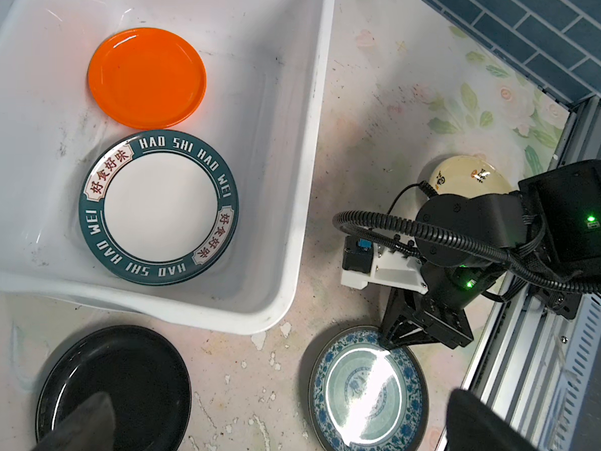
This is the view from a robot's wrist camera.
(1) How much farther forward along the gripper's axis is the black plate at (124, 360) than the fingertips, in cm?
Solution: 20.5 cm
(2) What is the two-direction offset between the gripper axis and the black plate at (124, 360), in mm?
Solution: Left by 164 mm; down by 214 mm
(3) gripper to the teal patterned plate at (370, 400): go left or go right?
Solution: Right
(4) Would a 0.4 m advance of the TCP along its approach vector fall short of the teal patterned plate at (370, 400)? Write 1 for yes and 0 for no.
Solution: 0
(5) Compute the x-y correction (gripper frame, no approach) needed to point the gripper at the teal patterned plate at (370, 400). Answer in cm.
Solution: Right by 11.6 cm; down by 29.1 cm
